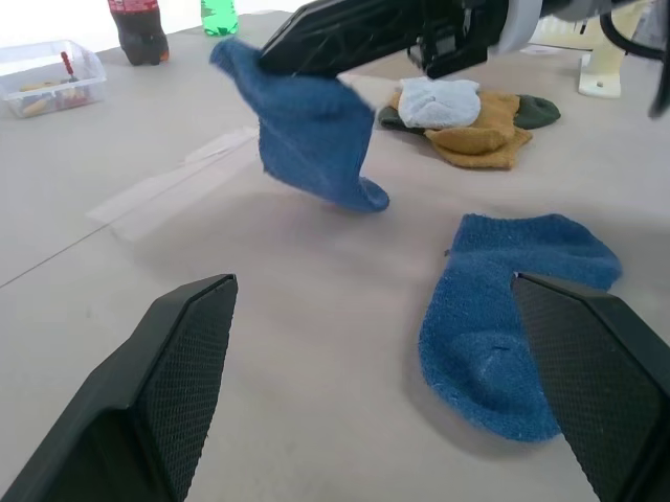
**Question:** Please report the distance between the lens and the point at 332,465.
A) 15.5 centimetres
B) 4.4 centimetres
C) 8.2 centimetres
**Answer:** A

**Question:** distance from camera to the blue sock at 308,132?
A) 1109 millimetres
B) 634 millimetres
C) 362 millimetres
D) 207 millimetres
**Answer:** D

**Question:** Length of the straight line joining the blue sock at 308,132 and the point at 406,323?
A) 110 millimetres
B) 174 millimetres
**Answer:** A

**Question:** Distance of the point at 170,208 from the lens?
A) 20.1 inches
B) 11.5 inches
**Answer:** B

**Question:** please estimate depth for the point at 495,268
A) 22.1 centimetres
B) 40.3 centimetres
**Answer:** A

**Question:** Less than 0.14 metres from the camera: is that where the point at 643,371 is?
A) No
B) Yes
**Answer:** B

